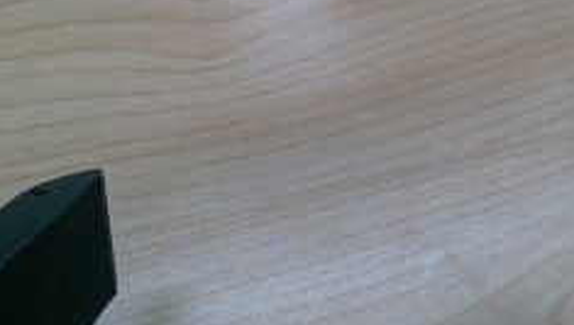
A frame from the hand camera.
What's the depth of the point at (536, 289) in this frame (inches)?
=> 4.3 in
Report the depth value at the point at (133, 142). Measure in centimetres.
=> 13.3 cm
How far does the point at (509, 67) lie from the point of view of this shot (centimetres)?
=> 14.6 cm
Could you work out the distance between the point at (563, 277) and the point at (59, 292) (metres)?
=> 0.099 m
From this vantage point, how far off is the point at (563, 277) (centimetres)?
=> 11.2 cm
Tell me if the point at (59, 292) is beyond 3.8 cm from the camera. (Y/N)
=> Y
